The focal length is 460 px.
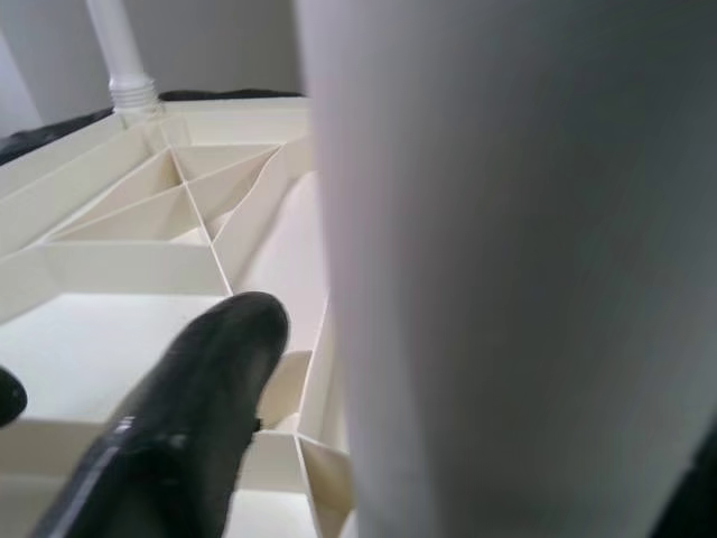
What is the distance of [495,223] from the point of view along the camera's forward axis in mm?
61

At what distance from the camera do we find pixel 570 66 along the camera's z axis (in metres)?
0.037

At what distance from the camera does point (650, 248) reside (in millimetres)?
41

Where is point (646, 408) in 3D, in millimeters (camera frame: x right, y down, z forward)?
(32, 16, 50)

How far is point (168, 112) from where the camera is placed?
0.488 m

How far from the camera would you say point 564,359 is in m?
0.048

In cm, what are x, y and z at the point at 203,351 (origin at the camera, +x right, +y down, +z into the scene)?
(-2.4, 1.4, 7.0)

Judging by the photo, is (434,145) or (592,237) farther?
(434,145)

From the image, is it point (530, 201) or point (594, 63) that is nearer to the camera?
point (594, 63)

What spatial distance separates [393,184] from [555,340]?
1.35 inches

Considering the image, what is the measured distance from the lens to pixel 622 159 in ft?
0.127

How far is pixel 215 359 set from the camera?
0.069 m

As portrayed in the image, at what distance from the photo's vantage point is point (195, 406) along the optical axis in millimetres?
62

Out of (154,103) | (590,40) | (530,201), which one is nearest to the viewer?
(590,40)

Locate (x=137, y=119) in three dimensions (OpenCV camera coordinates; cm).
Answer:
(-24.0, -15.6, 49.0)

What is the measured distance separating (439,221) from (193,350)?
0.141 feet

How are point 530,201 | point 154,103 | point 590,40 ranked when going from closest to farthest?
point 590,40 < point 530,201 < point 154,103

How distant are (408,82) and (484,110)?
14mm

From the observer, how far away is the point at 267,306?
9.1 cm

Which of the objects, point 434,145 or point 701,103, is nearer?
point 701,103

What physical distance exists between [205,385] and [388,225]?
35mm

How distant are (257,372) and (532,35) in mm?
64
